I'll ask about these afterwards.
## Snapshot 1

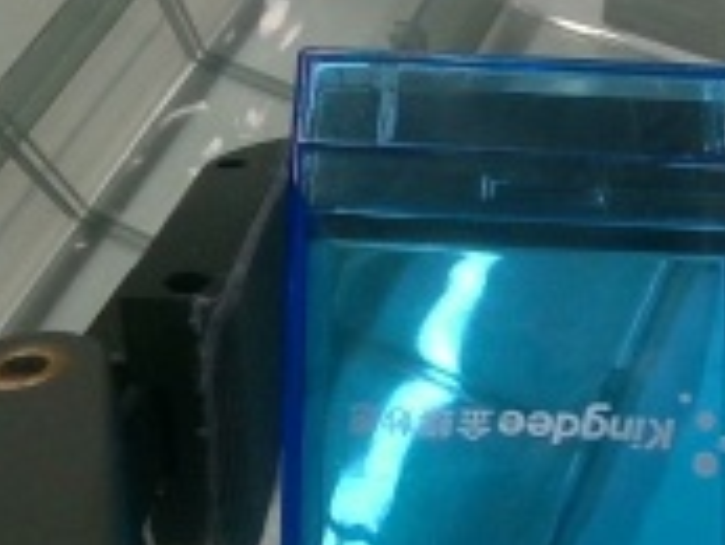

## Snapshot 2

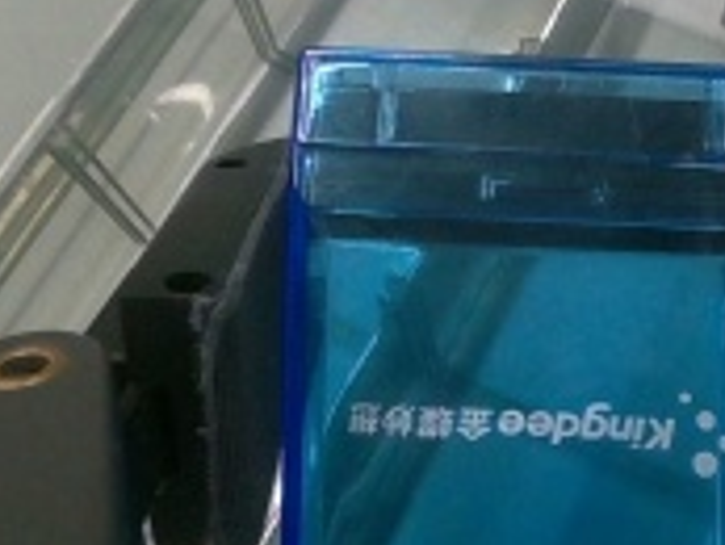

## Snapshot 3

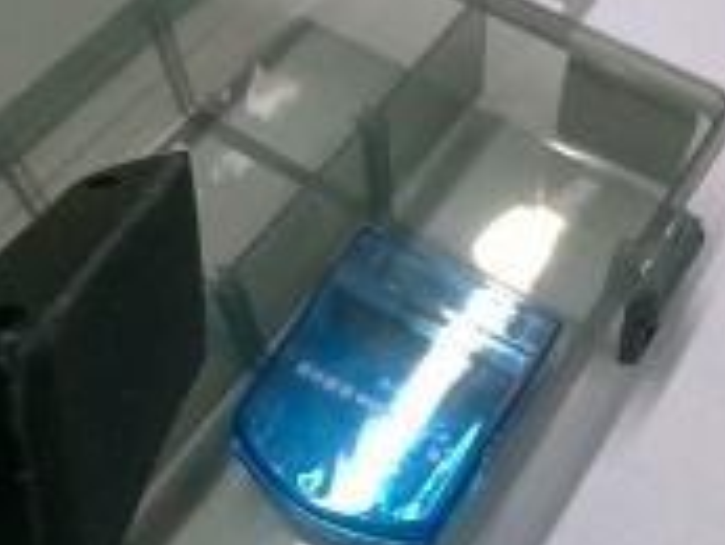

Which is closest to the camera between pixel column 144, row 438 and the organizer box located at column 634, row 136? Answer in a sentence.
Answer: Measured from the camera, the closer of pixel column 144, row 438 and the organizer box located at column 634, row 136 is pixel column 144, row 438.
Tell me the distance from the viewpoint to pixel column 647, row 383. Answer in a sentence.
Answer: From the lens, pixel column 647, row 383 is about 204 millimeters away.
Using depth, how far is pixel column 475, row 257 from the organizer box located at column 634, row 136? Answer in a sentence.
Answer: Between pixel column 475, row 257 and the organizer box located at column 634, row 136, the distance is 49 millimeters.
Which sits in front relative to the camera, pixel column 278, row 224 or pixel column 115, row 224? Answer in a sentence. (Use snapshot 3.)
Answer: Of pixel column 278, row 224 and pixel column 115, row 224, the lower depth value goes to pixel column 115, row 224.
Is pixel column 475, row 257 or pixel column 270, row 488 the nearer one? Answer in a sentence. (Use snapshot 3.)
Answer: In the comparison between pixel column 475, row 257 and pixel column 270, row 488, the closer to the camera is pixel column 270, row 488.
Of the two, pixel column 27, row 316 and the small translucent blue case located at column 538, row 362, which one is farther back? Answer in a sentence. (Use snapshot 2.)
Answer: In terms of distance to the camera, between pixel column 27, row 316 and the small translucent blue case located at column 538, row 362 the larger belongs to pixel column 27, row 316.
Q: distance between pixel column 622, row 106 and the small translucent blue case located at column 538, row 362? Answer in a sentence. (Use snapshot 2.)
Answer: Measured in 3D, the distance from pixel column 622, row 106 to the small translucent blue case located at column 538, row 362 is 29 millimeters.
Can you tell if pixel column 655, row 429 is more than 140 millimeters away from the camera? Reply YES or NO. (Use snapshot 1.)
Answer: NO.
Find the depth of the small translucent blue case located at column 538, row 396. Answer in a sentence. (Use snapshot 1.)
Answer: The camera is separated from the small translucent blue case located at column 538, row 396 by 92 millimeters.
